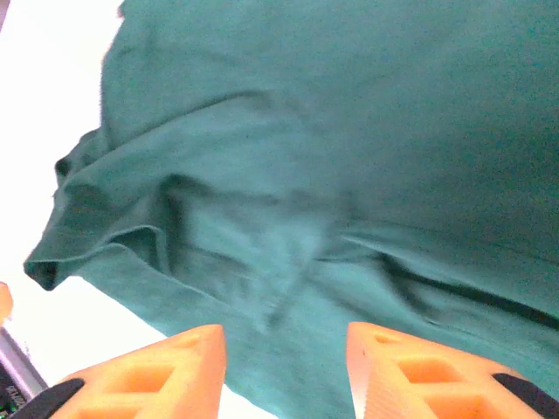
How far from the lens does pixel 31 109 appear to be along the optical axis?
330 mm

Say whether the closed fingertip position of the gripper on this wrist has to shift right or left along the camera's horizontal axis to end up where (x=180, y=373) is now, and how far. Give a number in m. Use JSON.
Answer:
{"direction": "left", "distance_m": 0.021}

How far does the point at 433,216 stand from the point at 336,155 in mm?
58

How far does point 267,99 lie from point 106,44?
0.183m

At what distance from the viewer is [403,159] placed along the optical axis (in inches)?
6.73

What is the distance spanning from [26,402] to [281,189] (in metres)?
0.310

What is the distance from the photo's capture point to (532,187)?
0.142 meters

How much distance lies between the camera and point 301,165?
7.49 inches

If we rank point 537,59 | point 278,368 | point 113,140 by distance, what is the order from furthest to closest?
point 113,140, point 278,368, point 537,59

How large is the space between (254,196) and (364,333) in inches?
5.05

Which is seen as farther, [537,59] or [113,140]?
[113,140]

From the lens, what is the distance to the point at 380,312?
0.566 feet

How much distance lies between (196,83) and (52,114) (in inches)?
7.19

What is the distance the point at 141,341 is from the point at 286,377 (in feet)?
0.388

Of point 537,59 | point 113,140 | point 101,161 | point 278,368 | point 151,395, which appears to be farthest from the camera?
point 113,140

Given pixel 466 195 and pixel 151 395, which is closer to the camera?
pixel 151 395

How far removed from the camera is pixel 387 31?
0.171 metres

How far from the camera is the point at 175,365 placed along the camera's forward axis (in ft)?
0.227

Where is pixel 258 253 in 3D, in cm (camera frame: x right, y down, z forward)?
(-1.4, 2.5, 19.4)

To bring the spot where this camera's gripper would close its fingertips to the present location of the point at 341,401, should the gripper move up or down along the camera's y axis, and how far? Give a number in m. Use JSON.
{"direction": "down", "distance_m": 0.065}

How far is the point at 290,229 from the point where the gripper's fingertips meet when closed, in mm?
98

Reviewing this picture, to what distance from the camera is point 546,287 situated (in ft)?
0.456

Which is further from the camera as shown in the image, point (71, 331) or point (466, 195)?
point (71, 331)

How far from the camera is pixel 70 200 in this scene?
0.201m

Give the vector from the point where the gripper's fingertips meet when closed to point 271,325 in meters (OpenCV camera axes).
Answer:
(-0.008, 0.032, 0.104)

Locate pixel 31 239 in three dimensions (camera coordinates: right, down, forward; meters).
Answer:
(-0.235, 0.029, 0.316)

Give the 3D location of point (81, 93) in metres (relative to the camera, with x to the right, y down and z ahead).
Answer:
(-0.176, -0.101, 0.296)
